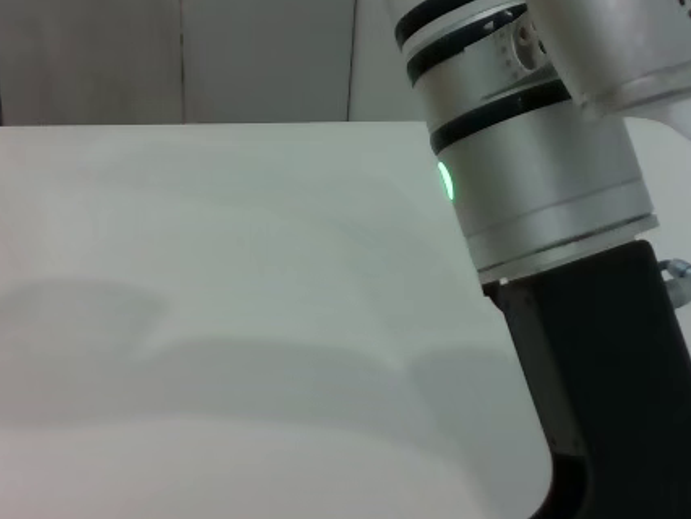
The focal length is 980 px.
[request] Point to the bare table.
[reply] (x=163, y=396)
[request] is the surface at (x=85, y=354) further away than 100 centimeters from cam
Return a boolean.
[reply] false
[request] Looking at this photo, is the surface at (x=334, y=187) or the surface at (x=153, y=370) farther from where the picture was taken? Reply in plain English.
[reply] Comparing how far the surface at (x=334, y=187) and the surface at (x=153, y=370) are from the camera, the farther is the surface at (x=334, y=187).
